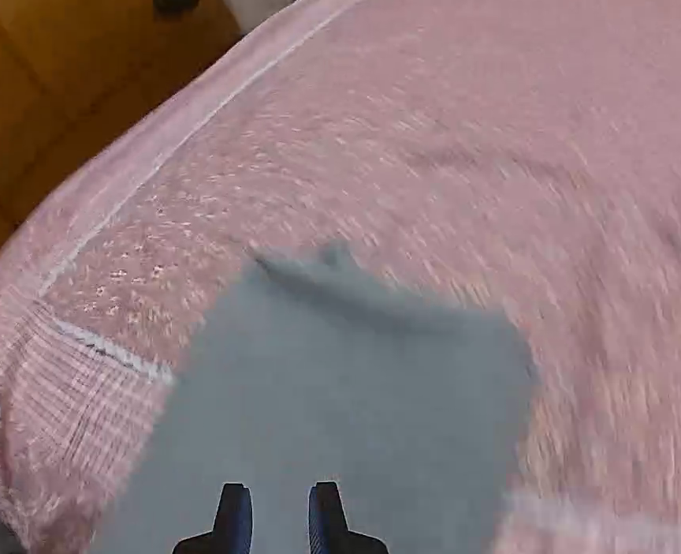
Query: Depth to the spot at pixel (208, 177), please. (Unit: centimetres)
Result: 42.0 centimetres
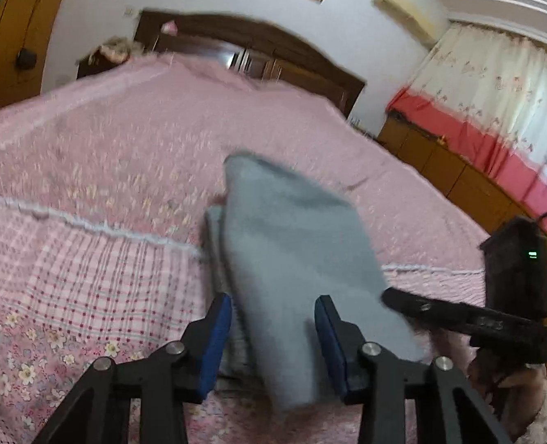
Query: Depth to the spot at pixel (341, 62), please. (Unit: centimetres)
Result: 208.4 centimetres
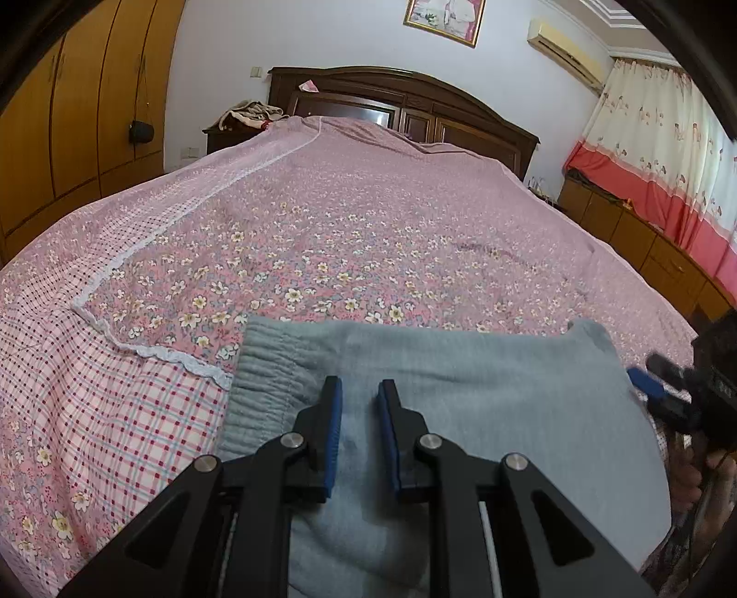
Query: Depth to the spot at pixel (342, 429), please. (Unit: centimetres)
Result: 10.8 centimetres
